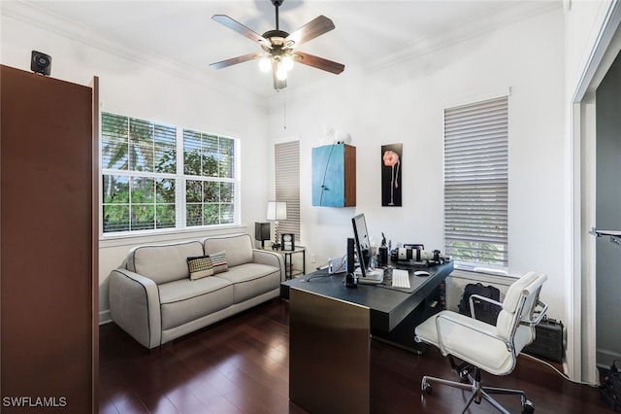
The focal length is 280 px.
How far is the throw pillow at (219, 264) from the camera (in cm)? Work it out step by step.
Edge pixels: (216, 252), (222, 272)
Physical span ≈ 26.3 cm
Span in pixels = sqrt((222 - 216)^2 + (272 - 252)^2) = 21 px
Distance = focal length * physical span / span in pixels = 280 * 26.3 / 21 = 350.7 cm
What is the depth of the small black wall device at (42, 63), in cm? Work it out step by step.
Edge pixels: (41, 52), (41, 74)
Physical span ≈ 10.9 cm
Span in pixels = 74 - 52 = 22 px
Distance = focal length * physical span / span in pixels = 280 * 10.9 / 22 = 138.7 cm
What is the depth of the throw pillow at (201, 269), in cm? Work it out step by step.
Edge pixels: (188, 269), (212, 265)
Physical span ≈ 29.7 cm
Span in pixels = sqrt((212 - 188)^2 + (269 - 265)^2) = 24 px
Distance = focal length * physical span / span in pixels = 280 * 29.7 / 24 = 346.5 cm
